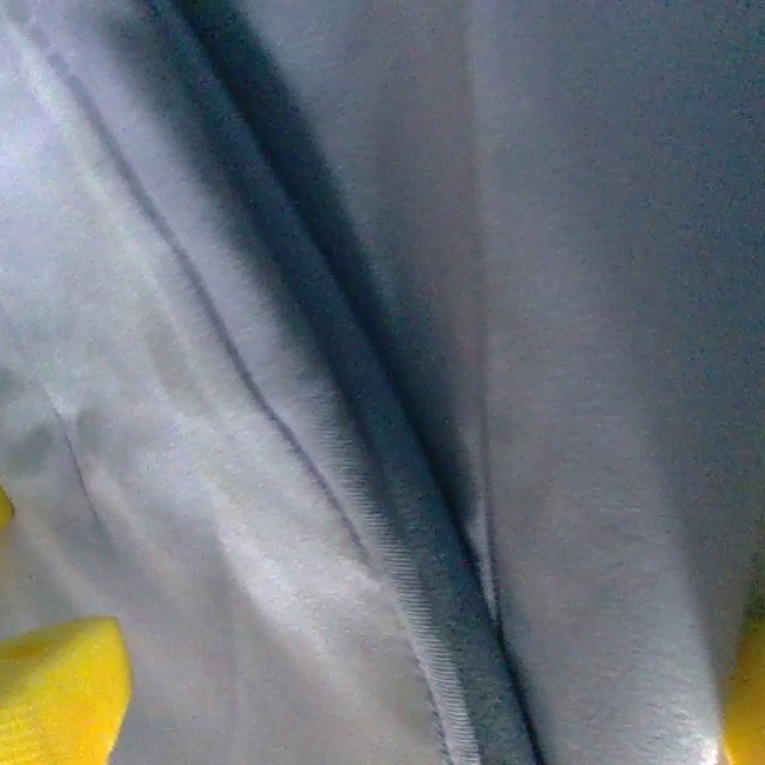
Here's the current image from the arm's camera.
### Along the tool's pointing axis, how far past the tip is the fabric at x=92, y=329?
63 millimetres

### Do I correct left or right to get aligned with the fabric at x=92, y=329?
left

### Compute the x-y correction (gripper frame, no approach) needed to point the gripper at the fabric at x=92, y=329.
69 millimetres to the left, 26 millimetres up

